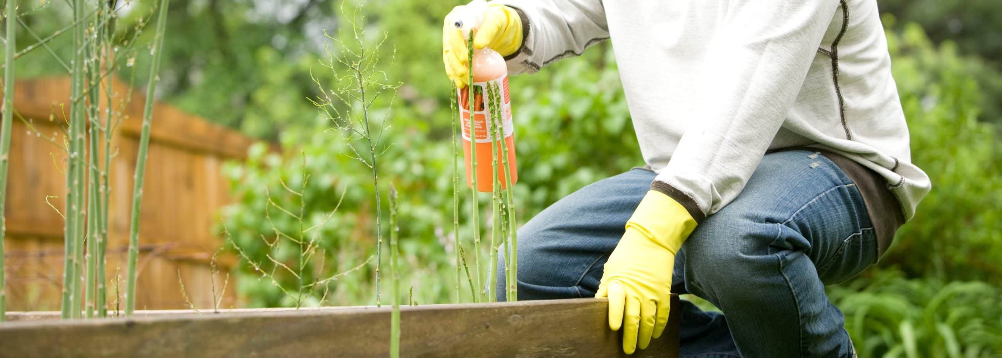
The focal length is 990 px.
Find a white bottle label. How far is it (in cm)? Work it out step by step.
Pixel: (486, 110)
Edge pixels: (483, 142), (489, 80)
Apparent size = √((489 − 483)² + (142 − 80)²) = 62 px
Physical size ≈ 10.3 cm
Depth = focal length × physical size / apparent size = 990 × 10.3 / 62 = 164.5 cm
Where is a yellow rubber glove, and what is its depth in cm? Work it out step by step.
Pixel: (645, 269)
Edge pixels: (623, 351), (664, 195)
Apparent size = √((664 − 623)² + (351 − 195)²) = 161 px
Physical size ≈ 23.3 cm
Depth = focal length × physical size / apparent size = 990 × 23.3 / 161 = 143.3 cm
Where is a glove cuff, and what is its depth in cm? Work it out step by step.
Pixel: (662, 220)
Edge pixels: (636, 207), (689, 235)
Apparent size = √((689 − 636)² + (235 − 207)²) = 60 px
Physical size ≈ 8.6 cm
Depth = focal length × physical size / apparent size = 990 × 8.6 / 60 = 141.9 cm
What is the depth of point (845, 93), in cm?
159.7
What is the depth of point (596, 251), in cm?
170.6
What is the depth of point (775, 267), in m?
1.421
